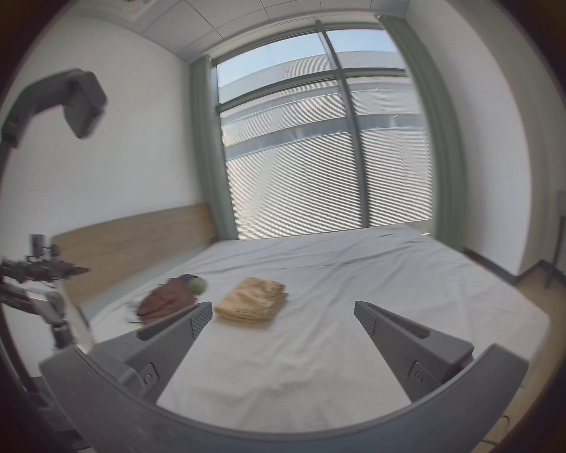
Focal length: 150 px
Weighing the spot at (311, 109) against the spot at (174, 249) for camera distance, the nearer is the spot at (174, 249).
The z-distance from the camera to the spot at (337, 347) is 32.5 centimetres.
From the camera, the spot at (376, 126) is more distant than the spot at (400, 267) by 57.0 centimetres.
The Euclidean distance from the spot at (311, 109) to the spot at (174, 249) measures 187.8 centimetres.
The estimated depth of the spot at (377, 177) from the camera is 127.4 centimetres.
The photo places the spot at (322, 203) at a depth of 152.8 centimetres.
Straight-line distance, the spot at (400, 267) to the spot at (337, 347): 51.4 centimetres.
